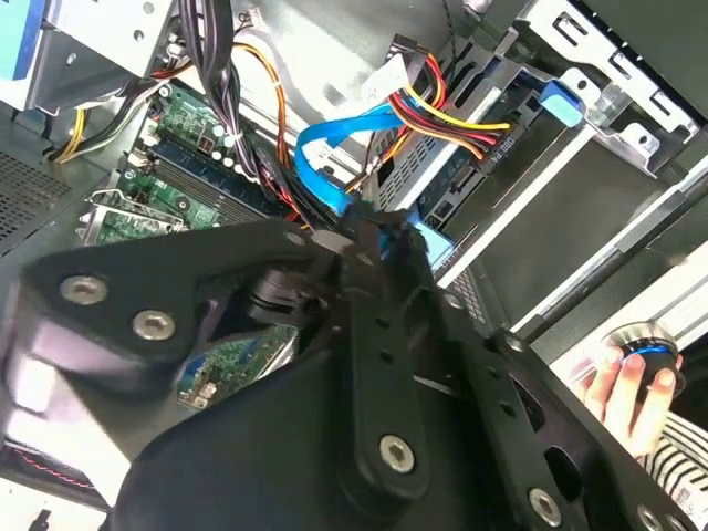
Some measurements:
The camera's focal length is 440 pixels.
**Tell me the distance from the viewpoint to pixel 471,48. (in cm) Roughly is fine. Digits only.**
24

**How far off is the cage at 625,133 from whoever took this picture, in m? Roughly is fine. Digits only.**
0.17

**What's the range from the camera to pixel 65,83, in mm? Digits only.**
183

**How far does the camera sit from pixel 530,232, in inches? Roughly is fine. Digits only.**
11

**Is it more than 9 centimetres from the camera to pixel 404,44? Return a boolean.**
true

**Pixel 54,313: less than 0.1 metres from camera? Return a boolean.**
true

